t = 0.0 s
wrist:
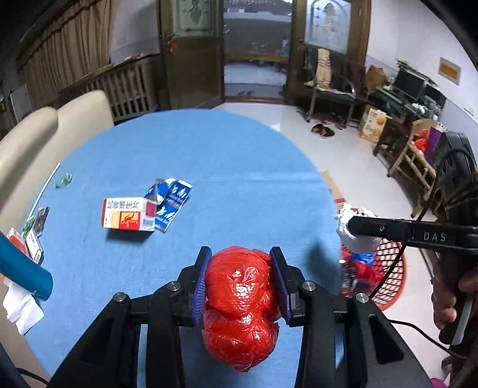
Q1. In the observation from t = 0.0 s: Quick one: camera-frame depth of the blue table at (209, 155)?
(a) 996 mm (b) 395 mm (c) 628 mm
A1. (b) 395 mm

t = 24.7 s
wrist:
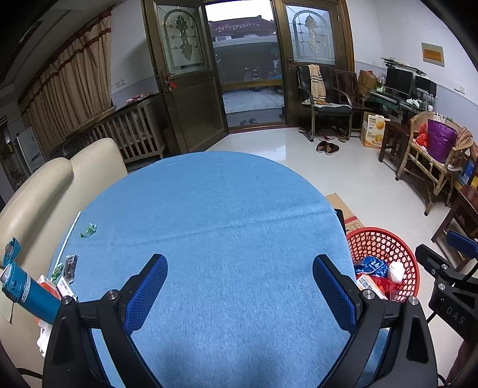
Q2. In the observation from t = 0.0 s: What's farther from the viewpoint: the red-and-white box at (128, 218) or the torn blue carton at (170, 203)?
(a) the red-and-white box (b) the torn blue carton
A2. (b) the torn blue carton

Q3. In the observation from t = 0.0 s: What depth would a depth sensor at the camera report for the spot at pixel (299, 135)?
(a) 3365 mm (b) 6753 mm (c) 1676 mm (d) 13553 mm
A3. (c) 1676 mm

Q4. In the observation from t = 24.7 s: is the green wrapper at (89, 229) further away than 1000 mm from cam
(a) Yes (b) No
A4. (b) No

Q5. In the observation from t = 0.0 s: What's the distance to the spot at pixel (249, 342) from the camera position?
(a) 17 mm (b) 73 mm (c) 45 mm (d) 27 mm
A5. (b) 73 mm

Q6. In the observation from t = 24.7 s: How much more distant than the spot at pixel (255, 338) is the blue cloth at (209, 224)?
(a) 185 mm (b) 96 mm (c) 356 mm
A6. (a) 185 mm

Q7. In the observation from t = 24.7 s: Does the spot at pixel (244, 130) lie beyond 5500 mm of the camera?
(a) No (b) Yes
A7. (a) No

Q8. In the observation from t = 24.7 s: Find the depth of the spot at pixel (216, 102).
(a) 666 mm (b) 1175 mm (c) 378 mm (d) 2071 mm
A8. (d) 2071 mm

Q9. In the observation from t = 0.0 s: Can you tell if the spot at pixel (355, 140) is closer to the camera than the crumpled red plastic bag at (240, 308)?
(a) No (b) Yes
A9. (a) No

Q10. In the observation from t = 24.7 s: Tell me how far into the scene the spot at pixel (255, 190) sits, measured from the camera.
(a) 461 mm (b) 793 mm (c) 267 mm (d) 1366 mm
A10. (a) 461 mm

